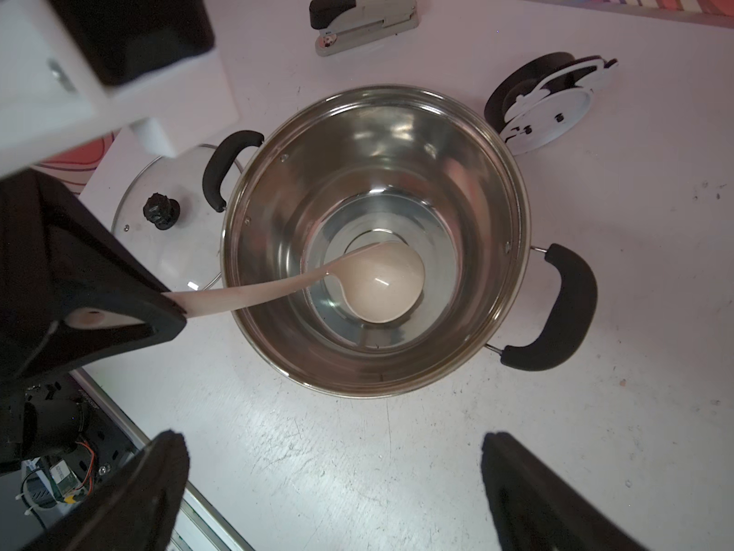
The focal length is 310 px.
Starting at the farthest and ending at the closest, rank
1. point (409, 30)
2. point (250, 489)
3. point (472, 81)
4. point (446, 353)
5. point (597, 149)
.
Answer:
point (409, 30)
point (472, 81)
point (597, 149)
point (250, 489)
point (446, 353)

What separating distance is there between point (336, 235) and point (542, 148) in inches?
10.11

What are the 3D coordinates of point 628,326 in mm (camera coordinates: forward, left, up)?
(317, -246, -45)

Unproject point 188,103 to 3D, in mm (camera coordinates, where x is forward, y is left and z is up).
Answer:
(81, 50, 45)

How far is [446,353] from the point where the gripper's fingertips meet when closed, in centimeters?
17.0

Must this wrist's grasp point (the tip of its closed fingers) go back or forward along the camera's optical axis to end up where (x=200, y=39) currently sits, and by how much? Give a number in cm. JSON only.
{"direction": "back", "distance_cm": 1.7}

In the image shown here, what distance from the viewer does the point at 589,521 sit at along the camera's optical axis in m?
0.07

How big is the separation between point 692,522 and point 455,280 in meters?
0.26

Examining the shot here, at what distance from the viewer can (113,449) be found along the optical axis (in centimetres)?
37.3

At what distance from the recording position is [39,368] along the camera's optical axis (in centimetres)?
10.6

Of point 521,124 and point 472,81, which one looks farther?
point 472,81

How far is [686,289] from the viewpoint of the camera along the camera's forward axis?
12.46 inches

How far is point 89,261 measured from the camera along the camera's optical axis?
0.10 metres

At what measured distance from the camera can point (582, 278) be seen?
8.66 inches

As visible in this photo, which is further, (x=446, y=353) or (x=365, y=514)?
(x=365, y=514)

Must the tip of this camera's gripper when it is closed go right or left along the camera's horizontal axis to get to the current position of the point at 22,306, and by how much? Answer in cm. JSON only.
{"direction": "left", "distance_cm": 7.8}

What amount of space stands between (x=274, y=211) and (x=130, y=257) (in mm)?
220

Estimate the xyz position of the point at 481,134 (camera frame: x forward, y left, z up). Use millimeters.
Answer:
(266, -94, 109)

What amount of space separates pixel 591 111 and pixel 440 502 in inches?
16.72

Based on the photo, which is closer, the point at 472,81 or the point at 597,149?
the point at 597,149

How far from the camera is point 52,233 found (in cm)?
9.0

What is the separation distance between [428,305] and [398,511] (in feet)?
0.64

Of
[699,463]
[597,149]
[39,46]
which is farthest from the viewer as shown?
[597,149]

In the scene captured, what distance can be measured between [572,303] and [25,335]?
0.27 metres

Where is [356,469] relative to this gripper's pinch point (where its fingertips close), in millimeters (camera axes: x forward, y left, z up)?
(229, 4, -140)

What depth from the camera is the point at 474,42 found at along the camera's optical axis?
0.43m

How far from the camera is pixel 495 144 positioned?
0.26 meters
